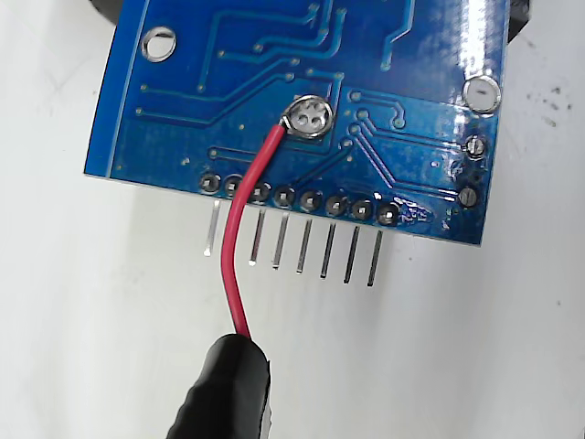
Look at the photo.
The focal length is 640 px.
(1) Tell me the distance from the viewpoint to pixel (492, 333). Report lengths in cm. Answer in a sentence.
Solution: In camera coordinates, pixel (492, 333) has a depth of 20.8 centimeters.
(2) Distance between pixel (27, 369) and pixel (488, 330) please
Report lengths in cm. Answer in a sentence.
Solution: The straight-line distance between pixel (27, 369) and pixel (488, 330) is 17.7 centimeters.
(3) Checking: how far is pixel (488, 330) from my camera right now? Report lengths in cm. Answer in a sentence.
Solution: Pixel (488, 330) has a depth from the camera of 20.8 centimeters.
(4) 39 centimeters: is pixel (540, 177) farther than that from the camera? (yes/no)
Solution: no
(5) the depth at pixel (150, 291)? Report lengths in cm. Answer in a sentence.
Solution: From the lens, pixel (150, 291) is about 21.8 centimeters away.
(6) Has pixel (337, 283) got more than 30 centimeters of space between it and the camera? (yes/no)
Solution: no
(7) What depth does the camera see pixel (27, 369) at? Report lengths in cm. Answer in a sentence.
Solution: Pixel (27, 369) sits 22.2 centimeters from the camera.
